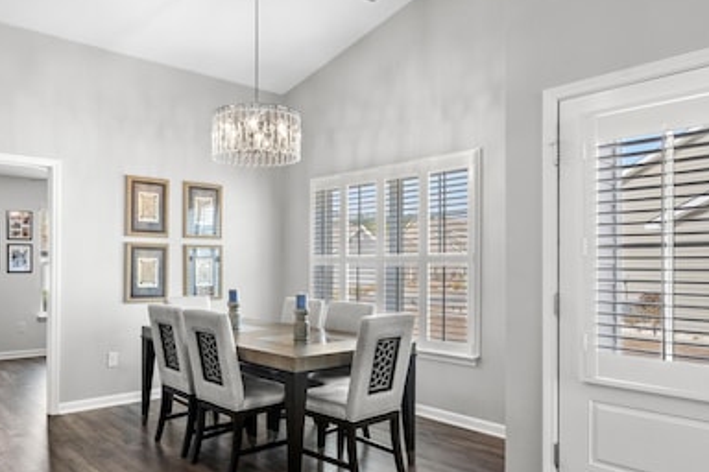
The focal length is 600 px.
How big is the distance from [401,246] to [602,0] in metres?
2.55

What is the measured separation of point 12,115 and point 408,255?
3.27 m

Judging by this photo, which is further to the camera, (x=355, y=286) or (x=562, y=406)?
(x=355, y=286)

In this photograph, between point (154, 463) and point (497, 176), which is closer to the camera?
point (154, 463)

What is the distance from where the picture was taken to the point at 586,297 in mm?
2907

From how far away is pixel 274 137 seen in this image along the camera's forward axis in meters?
3.98

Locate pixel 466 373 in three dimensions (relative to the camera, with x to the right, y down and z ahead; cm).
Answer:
(81, 103, 460)

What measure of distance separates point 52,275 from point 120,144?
125cm

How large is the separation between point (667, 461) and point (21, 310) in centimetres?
707

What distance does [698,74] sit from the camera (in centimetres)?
264

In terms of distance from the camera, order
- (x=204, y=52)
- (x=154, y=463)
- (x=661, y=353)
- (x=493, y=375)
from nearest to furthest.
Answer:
(x=661, y=353) → (x=154, y=463) → (x=493, y=375) → (x=204, y=52)

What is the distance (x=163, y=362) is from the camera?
382cm

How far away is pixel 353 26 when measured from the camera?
528 cm

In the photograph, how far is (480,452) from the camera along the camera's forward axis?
13.0 feet

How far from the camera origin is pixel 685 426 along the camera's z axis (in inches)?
103

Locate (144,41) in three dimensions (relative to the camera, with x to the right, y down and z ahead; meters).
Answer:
(-1.74, -1.61, 4.87)

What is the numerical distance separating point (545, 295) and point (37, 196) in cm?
664

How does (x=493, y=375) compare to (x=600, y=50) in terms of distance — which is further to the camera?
(x=493, y=375)

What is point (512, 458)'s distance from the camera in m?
3.16

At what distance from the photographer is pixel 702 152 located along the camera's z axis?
2.61m

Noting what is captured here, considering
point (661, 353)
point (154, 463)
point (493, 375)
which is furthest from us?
point (493, 375)

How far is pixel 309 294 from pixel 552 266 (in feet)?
10.6

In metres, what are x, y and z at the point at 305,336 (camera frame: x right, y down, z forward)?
(-0.31, 0.62, 3.70)
